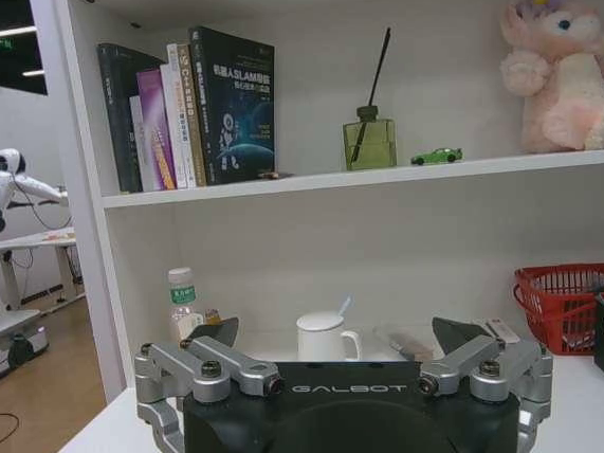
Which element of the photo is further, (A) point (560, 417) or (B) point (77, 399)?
(B) point (77, 399)

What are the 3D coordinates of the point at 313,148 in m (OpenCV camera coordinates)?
(0.009, -0.063, 0.338)

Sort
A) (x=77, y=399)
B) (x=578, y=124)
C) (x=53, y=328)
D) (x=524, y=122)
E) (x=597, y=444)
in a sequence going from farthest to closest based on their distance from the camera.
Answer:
(x=53, y=328), (x=77, y=399), (x=524, y=122), (x=578, y=124), (x=597, y=444)

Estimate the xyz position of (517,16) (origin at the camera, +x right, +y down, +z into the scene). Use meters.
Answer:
(0.144, -0.141, 0.273)

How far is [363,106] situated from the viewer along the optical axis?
325mm

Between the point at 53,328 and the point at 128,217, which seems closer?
the point at 128,217

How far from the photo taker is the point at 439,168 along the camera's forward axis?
9.47 inches

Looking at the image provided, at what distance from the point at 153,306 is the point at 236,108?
0.164 meters

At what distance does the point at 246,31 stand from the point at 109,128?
5.13 inches

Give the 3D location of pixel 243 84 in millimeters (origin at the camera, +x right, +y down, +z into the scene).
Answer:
(-42, -103, 303)

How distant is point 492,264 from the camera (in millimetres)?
332

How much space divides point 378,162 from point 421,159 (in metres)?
0.048

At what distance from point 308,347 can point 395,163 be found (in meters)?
0.146

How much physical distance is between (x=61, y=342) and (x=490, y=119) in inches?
51.28

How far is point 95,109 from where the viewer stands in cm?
27.7

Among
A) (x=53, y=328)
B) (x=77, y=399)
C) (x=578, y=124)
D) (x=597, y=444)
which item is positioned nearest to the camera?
(x=597, y=444)

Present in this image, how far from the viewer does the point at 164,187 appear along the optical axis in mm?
292

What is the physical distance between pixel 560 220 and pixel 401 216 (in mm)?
123

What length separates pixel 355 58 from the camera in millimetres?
320

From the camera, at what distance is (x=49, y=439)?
763mm

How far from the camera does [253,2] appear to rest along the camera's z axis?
0.989 ft

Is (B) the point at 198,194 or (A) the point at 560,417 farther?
(B) the point at 198,194

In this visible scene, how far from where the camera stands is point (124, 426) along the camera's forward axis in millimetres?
253
